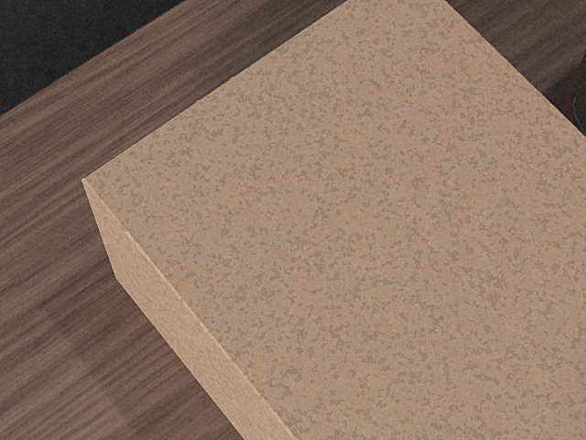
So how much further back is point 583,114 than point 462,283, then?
0.091 m
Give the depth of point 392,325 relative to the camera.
0.343 m
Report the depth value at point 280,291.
0.347 m
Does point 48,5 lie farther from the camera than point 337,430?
yep
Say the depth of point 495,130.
0.370 m
